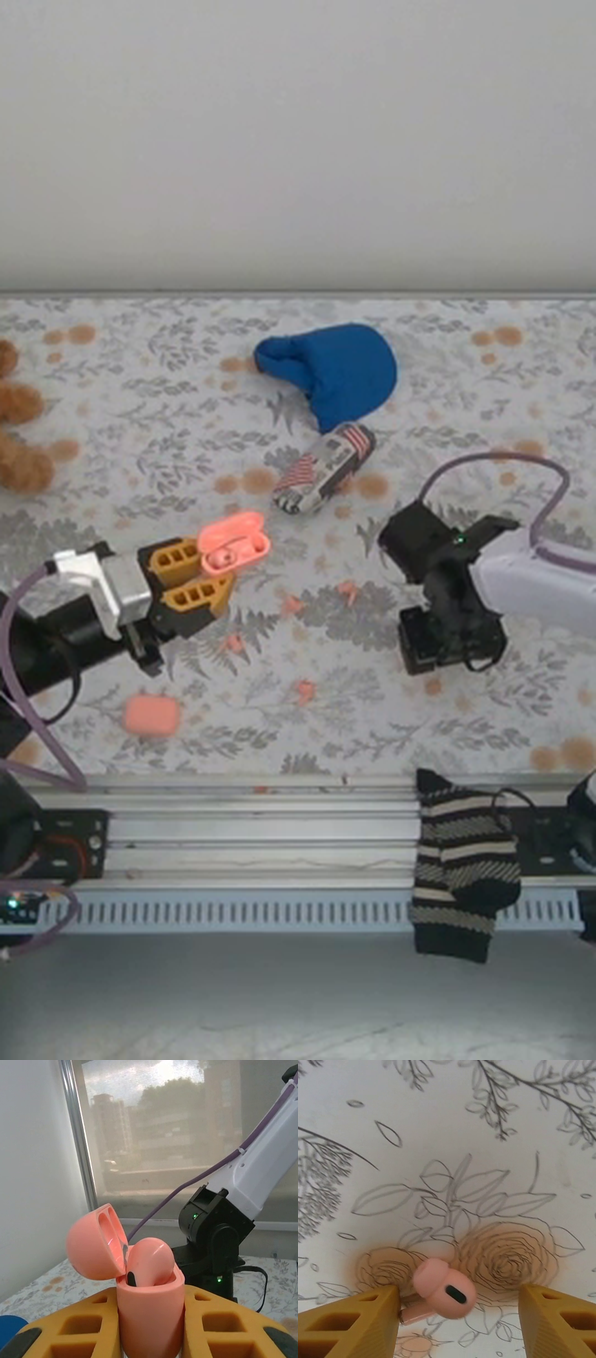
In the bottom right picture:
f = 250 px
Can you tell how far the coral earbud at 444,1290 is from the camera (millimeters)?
Around 80 mm
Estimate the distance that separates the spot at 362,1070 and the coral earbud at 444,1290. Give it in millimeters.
Around 67 mm
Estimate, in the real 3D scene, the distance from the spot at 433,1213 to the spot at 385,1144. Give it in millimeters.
Around 25 mm
